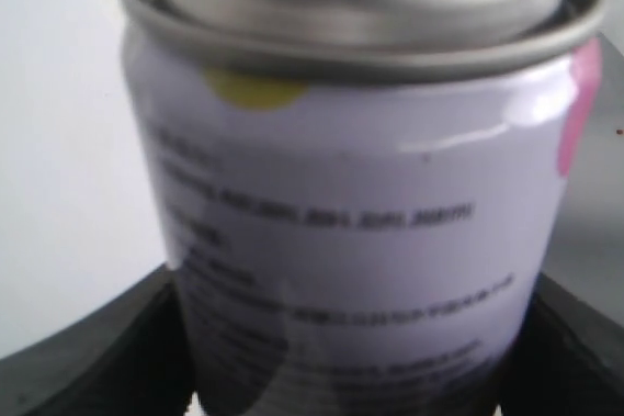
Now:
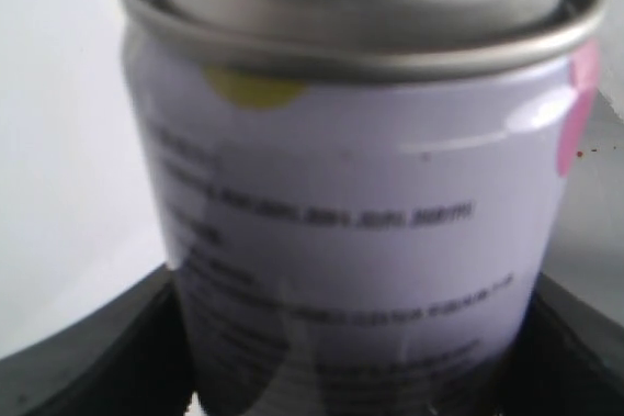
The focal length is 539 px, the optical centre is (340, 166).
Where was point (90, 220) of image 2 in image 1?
[128, 254]
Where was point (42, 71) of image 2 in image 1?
[67, 117]
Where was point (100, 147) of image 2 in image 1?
[130, 183]
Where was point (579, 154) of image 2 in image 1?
[619, 132]
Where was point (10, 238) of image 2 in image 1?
[53, 280]
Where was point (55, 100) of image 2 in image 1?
[82, 143]
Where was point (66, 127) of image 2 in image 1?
[96, 168]
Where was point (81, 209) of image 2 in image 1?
[118, 244]
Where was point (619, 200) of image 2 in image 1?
out of view
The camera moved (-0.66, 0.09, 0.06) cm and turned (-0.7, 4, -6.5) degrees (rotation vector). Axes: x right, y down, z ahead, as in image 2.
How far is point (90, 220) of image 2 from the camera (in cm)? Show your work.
In image 1: (128, 254)
Lens distortion: small
Corrected for the turn = (128, 254) rotated by (0.7, -4, 6.5) degrees = (75, 222)
Shift in x = 75 - 90 = -15 px
Pixels from centre = 75 - 340 = -265 px
Depth = (focal length × move right - pixels from centre × move ahead) / shift = (539 × (-0.66) - (-265) × 0.06) / (-15) = (-355.74 - (-15.9)) / (-15) = -339.84 / (-15) = 22.7 cm
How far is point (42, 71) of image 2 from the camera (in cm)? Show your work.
In image 1: (67, 117)
Lens distortion: small
Corrected for the turn = (67, 117) rotated by (0.7, -4, 6.5) degrees = (26, 74)
Shift in x = 26 - 42 = -16 px
Pixels from centre = 26 - 340 = -314 px
Depth = (focal length × move right - pixels from centre × move ahead) / shift = (539 × (-0.66) - (-314) × 0.06) / (-16) = (-355.74 - (-18.84)) / (-16) = -336.9 / (-16) = 21.1 cm
